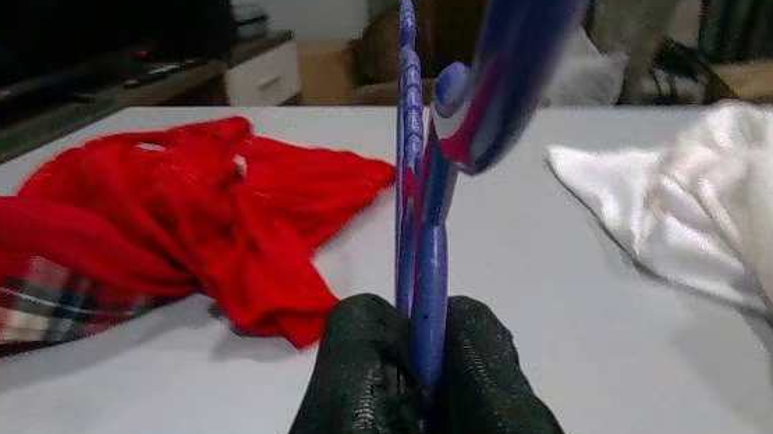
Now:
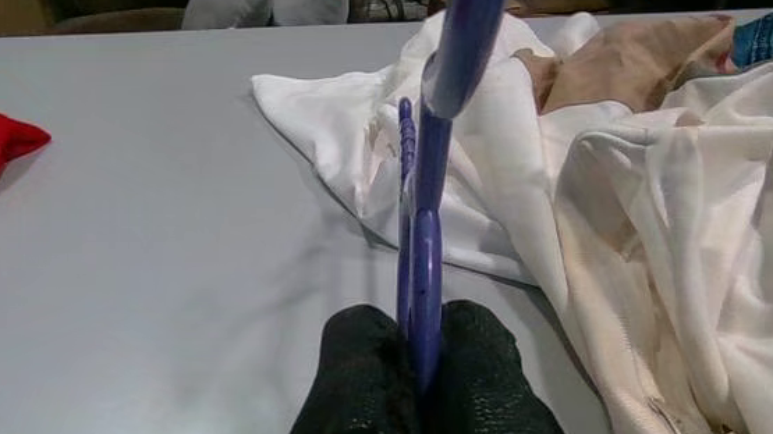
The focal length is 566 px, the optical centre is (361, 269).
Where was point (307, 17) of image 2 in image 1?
[578, 94]
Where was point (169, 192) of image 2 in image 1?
[491, 223]
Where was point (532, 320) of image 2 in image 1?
[772, 342]
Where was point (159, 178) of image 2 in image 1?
[483, 213]
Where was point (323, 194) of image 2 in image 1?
[605, 237]
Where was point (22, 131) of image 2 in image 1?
[395, 173]
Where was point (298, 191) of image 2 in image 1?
[586, 233]
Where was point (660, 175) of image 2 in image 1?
out of view
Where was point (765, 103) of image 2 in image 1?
out of view
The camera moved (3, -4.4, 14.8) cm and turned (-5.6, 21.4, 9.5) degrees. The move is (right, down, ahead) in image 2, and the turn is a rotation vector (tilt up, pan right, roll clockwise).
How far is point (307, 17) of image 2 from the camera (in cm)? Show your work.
In image 1: (578, 94)
Lens distortion: small
With the camera's turn undone = (578, 94) rotated by (5.6, -21.4, -9.5) degrees = (326, 28)
Parallax in x = 326 − 307 = 19 px
Pixels from centre = 326 − 361 = -35 px
Depth = (focal length × move right − pixels from centre × move ahead) ÷ parallax = (566 × 3 − (-35) × 14.8) ÷ 19 = (1698 − (-518)) ÷ 19 = 2216 ÷ 19 = 116.6 cm
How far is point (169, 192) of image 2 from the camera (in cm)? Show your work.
In image 1: (491, 223)
Lens distortion: small
With the camera's turn undone = (491, 223) rotated by (5.6, -21.4, -9.5) degrees = (264, 164)
Parallax in x = 264 − 169 = 95 px
Pixels from centre = 264 − 361 = -97 px
Depth = (focal length × move right − pixels from centre × move ahead) ÷ parallax = (566 × 3 − (-97) × 14.8) ÷ 95 = (1698 − (-1435.6)) ÷ 95 = 3133.6 ÷ 95 = 33.0 cm
